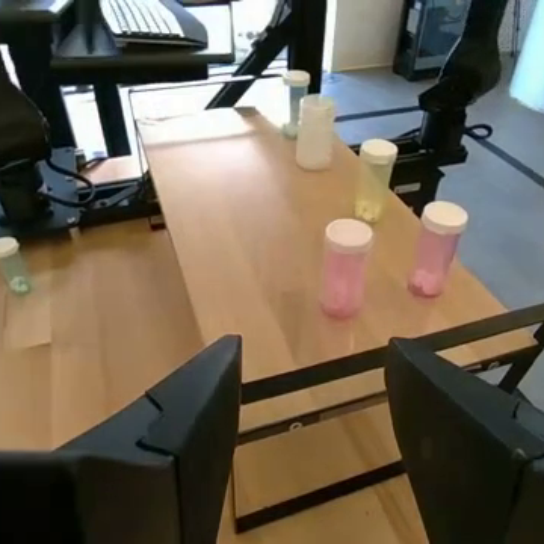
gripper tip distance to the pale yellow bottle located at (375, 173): 282 millimeters.
